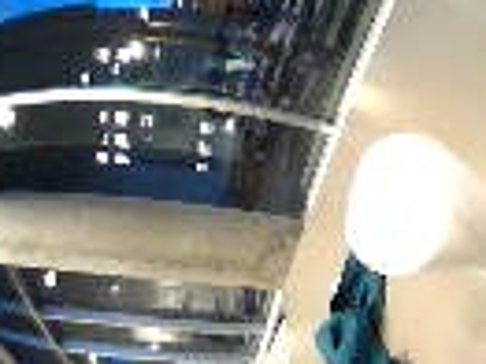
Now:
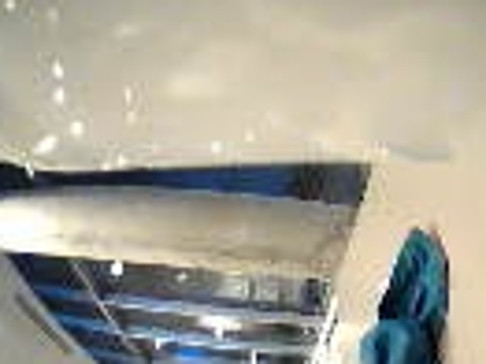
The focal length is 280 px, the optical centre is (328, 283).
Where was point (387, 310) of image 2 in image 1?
[337, 304]
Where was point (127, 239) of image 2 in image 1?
[71, 246]
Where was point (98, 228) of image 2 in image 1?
[41, 234]
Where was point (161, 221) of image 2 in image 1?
[104, 228]
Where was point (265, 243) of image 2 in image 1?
[208, 251]
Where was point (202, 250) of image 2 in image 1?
[145, 258]
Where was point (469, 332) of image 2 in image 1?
[402, 316]
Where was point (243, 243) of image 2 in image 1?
[186, 251]
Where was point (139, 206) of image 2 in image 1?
[82, 213]
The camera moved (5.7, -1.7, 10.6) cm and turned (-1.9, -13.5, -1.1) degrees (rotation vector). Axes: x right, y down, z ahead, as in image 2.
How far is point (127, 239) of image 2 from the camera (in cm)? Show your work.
Match in image 1: (71, 246)
Lens distortion: too large to triangulate
Depth by eye ≈ 169.9 cm
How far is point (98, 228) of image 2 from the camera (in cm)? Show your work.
Match in image 1: (41, 234)
Lens distortion: too large to triangulate
Depth by eye ≈ 162.3 cm
